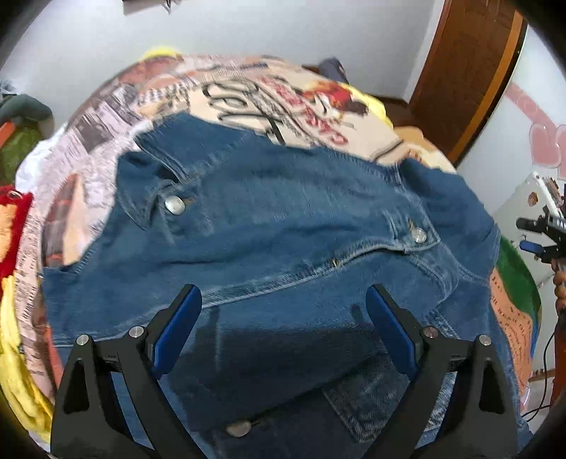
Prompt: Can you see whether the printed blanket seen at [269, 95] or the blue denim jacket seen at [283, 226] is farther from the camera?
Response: the printed blanket

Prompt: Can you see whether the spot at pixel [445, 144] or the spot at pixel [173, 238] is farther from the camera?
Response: the spot at pixel [445, 144]

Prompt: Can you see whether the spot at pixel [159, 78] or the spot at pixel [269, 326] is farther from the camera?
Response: the spot at pixel [159, 78]

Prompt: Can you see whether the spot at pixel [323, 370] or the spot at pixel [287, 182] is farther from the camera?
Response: the spot at pixel [287, 182]

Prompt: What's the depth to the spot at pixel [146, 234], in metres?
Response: 0.190 metres

